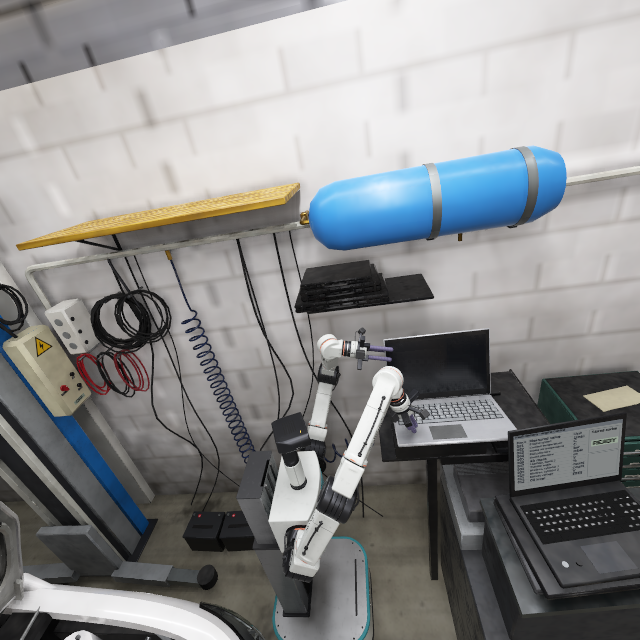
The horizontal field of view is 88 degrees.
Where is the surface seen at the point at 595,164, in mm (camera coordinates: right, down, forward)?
(1141, -644, 1365)

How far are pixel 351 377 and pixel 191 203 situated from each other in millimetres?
1271

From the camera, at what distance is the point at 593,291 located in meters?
1.63

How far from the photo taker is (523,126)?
4.328 feet

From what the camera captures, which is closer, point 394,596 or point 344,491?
point 344,491

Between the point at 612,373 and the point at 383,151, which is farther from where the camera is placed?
the point at 612,373

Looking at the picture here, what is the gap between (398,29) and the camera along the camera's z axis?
1203 mm

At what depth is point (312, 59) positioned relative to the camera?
1.26 m

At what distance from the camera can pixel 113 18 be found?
4.089 ft

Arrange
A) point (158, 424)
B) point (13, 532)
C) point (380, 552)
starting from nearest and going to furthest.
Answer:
point (13, 532) < point (380, 552) < point (158, 424)

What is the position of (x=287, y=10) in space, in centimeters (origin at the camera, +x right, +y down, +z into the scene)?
(-11.8, -112.7, 120.0)

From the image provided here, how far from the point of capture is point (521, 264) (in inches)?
62.51

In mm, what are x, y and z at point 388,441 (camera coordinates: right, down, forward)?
(256, 454, 1232)

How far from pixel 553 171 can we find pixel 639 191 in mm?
705

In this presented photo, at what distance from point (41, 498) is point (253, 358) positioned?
1.52 meters

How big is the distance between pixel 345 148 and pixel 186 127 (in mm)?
685

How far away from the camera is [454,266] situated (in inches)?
63.63

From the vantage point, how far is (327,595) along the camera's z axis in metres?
1.71

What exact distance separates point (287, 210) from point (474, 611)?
1708mm

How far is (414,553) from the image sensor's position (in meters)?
2.04

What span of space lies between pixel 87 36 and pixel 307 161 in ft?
3.13

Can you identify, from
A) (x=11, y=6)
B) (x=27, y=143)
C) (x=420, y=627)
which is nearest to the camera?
(x=11, y=6)

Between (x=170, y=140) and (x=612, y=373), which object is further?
(x=612, y=373)
